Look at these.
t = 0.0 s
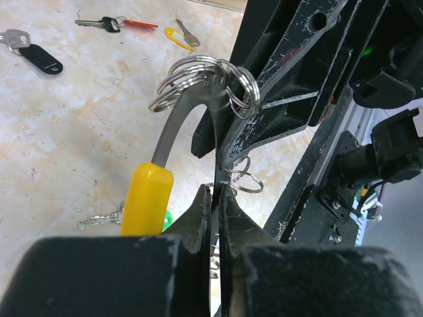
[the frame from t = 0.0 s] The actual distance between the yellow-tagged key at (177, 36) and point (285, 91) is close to 0.30 m.
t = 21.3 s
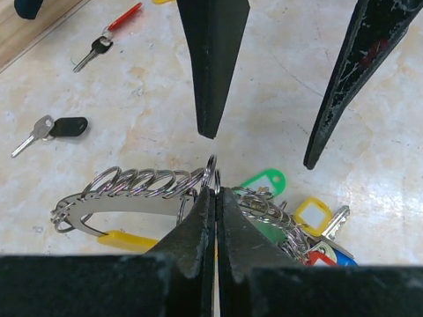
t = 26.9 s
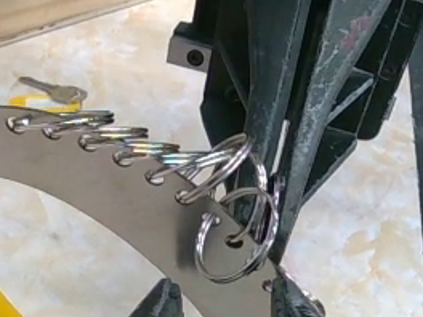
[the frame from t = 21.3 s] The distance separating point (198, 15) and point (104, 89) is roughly 0.25 m.
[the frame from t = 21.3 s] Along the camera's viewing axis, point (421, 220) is 0.24 m out.
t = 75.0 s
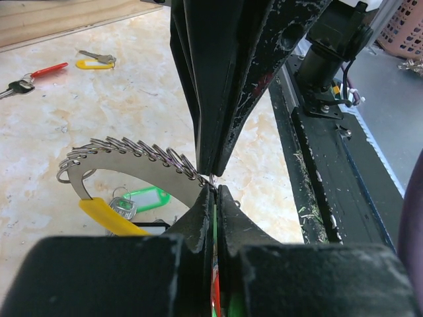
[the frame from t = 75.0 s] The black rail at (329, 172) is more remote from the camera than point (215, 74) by 0.24 m.
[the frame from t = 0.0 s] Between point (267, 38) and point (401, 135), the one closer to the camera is point (267, 38).
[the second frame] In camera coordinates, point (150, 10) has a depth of 0.39 m.
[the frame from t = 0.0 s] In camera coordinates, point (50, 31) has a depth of 0.29 m.
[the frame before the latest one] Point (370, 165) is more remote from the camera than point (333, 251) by 0.08 m.
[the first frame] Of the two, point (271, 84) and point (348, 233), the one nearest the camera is point (271, 84).
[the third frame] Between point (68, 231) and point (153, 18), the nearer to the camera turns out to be point (68, 231).
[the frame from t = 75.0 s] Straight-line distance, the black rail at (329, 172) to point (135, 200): 0.25 m.
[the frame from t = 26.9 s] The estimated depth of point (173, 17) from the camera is 0.59 m.
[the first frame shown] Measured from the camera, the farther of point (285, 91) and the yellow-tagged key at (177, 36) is the yellow-tagged key at (177, 36).
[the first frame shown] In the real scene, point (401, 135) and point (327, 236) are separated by 0.18 m, point to point.
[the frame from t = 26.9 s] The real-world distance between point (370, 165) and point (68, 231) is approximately 0.22 m.
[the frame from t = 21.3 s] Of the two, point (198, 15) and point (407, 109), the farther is point (407, 109).
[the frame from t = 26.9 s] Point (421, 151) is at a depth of 0.50 m.
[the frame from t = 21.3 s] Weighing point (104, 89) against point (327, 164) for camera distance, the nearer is point (327, 164).
